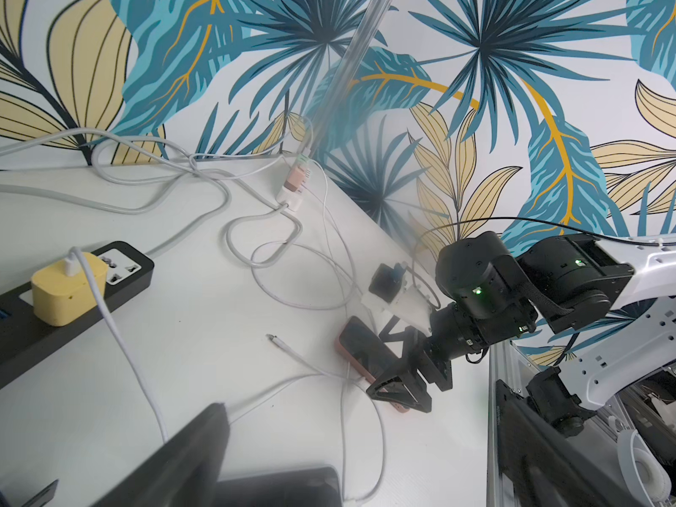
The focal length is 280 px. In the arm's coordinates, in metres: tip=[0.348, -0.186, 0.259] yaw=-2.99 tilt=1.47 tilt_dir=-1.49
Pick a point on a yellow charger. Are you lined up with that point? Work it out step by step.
Yellow charger: pixel (61, 293)
Spot straight below the gripper: below the picture
Error right in the picture ≈ -0.166 m
Error up in the picture ≈ 0.113 m
Picture right, in the arm's axes = (cos(yaw), sin(yaw)) = (cos(-2.99), sin(-2.99)) = (-0.989, -0.151)
Picture up, in the arm's axes = (-sin(yaw), cos(yaw)) = (0.151, -0.989)
Move = error right · picture right + error up · picture up = -0.166 · (-0.989, -0.151) + 0.113 · (0.151, -0.989) = (0.181, -0.087) m
Target = tip + move = (0.348, -0.186) + (0.181, -0.087) = (0.529, -0.273) m
Distance to move = √(0.181² + (-0.087)²) = 0.201 m
Lined up (within 0.02 m)? 0.201 ≥ 0.02, so no
